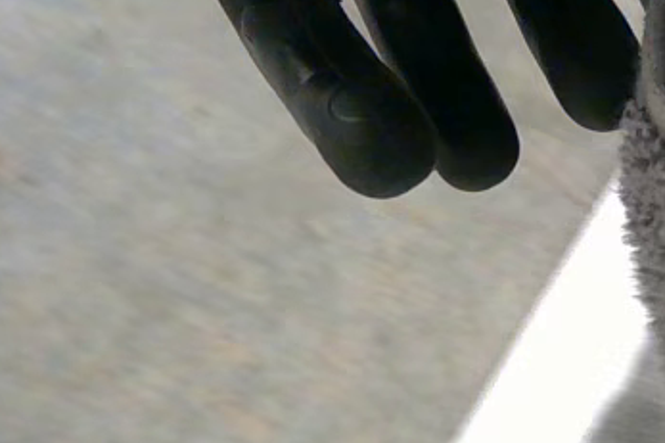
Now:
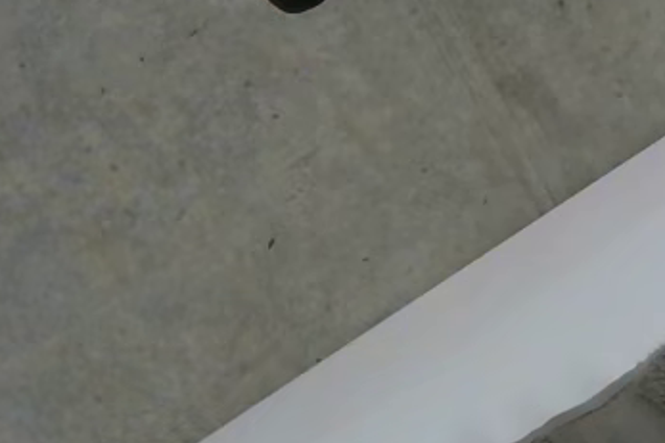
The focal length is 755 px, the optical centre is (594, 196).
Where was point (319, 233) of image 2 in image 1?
[416, 313]
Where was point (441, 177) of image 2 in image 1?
[495, 219]
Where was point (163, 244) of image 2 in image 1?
[295, 381]
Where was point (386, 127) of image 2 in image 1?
[430, 198]
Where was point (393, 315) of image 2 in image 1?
[509, 354]
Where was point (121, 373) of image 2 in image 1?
out of view
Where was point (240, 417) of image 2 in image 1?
out of view
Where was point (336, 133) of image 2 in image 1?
[392, 222]
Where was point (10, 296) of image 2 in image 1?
out of view
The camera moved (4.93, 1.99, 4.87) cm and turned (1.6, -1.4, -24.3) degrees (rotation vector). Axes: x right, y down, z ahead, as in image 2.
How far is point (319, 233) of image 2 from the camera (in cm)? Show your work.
Match in image 1: (416, 313)
Lens distortion: small
With the camera's turn undone = (416, 313) rotated by (-1.6, 1.4, 24.3) degrees = (398, 254)
Disparity in x = 398 - 319 = 79 px
Pixels from centre = 398 - 594 = -196 px
Depth = (focal length * move right - pixels from centre * move ahead) / disparity = (755 * 4.93 - (-196) * 4.87) / 79 = (3722.15 - (-954.52)) / 79 = 4676.67 / 79 = 59.2 cm
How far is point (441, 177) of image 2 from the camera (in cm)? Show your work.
Match in image 1: (495, 219)
Lens distortion: small
With the camera's turn undone = (495, 219) rotated by (-1.6, 1.4, 24.3) degrees = (508, 201)
Disparity in x = 508 - 441 = 67 px
Pixels from centre = 508 - 594 = -86 px
Depth = (focal length * move right - pixels from centre * move ahead) / disparity = (755 * 4.93 - (-86) * 4.87) / 67 = (3722.15 - (-418.82)) / 67 = 4140.97 / 67 = 61.8 cm
